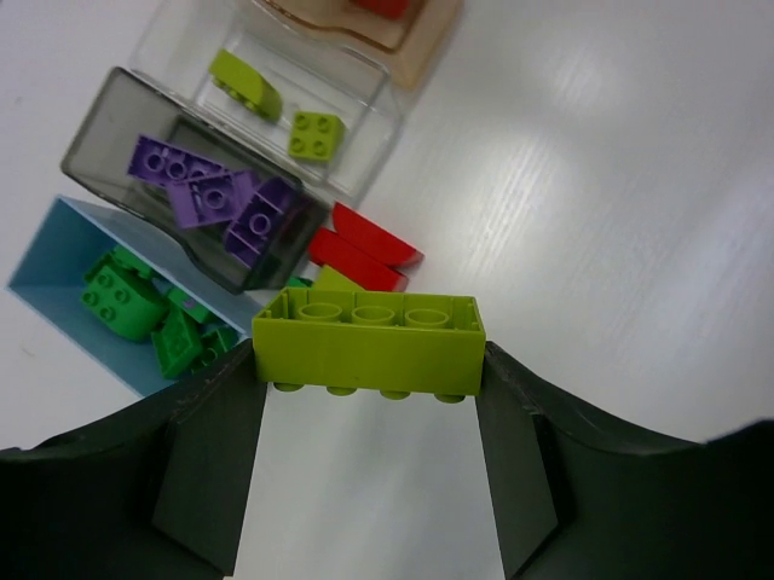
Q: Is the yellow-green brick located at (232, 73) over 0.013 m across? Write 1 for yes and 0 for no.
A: 1
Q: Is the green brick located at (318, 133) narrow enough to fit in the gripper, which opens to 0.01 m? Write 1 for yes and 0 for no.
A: 0
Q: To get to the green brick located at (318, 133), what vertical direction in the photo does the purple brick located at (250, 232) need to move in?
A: up
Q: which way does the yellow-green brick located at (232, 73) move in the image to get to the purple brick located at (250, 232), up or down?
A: down
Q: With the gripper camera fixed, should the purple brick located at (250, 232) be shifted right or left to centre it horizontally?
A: right
